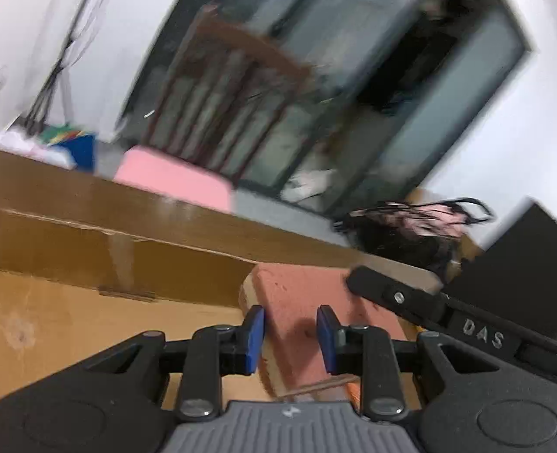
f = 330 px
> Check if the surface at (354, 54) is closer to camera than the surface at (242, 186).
Yep
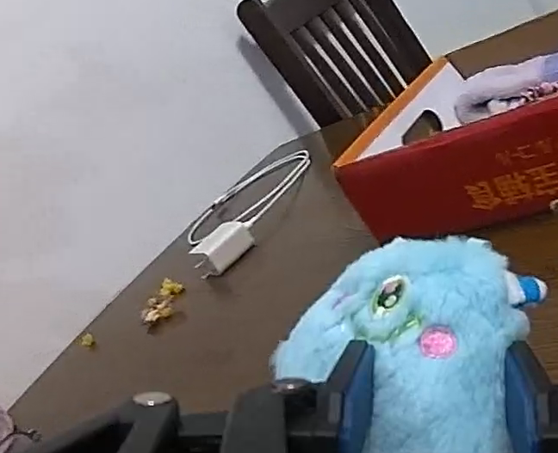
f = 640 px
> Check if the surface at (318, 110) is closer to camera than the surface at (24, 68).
Nope
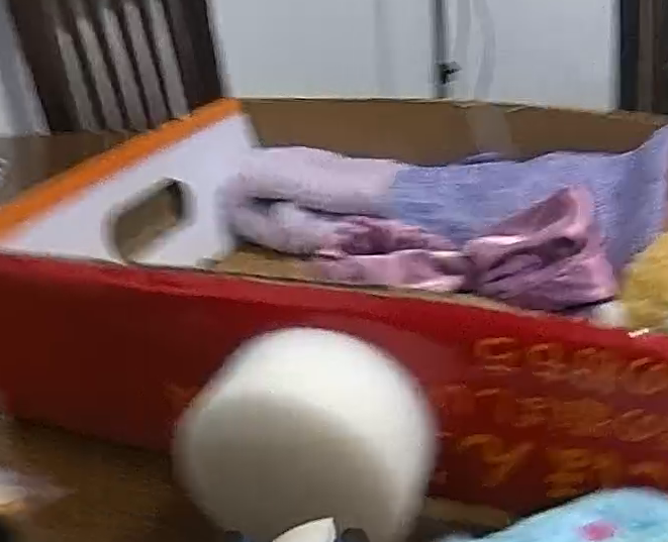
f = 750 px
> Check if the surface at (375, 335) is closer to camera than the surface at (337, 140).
Yep
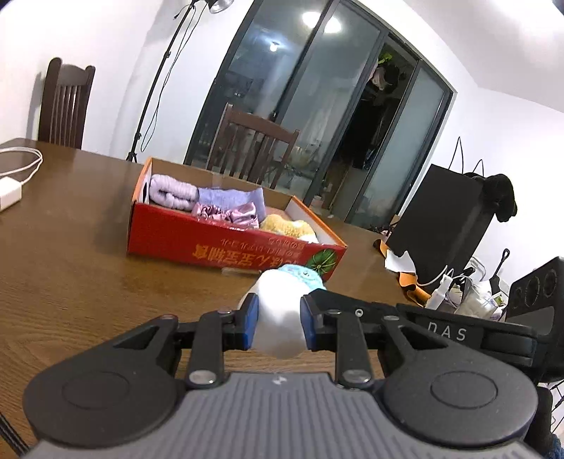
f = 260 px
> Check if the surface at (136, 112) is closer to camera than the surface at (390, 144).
Yep
